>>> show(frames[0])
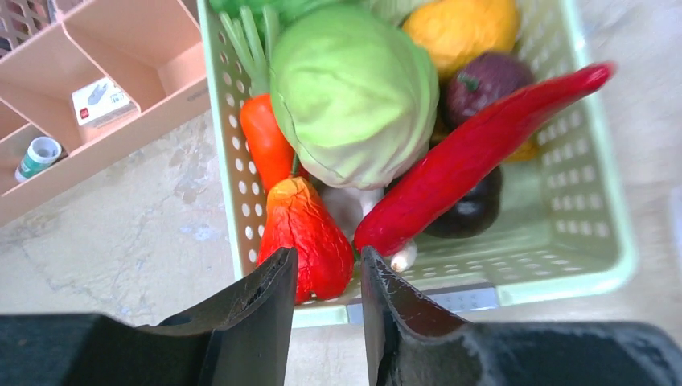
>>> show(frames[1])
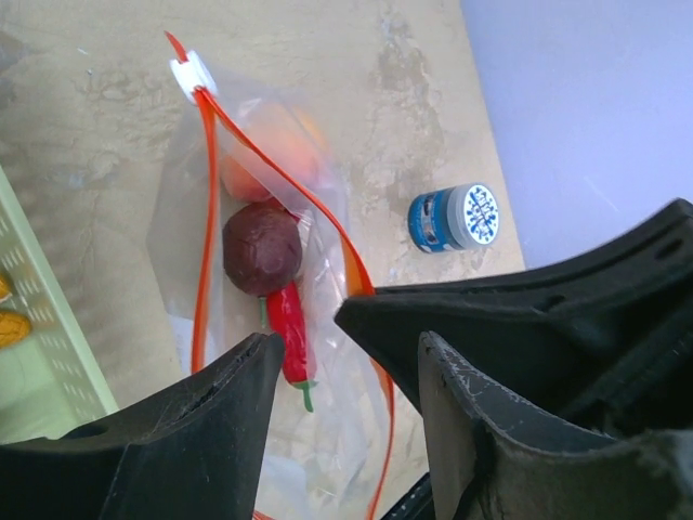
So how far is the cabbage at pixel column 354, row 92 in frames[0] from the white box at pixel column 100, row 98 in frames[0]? around 0.250m
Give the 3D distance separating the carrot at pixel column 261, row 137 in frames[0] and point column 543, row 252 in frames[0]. around 0.194m
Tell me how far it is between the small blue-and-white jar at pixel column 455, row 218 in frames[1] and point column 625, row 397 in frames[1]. around 0.328m
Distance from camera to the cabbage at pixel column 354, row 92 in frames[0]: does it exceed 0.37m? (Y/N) N
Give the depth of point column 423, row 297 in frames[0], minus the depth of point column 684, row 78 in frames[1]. -0.370m
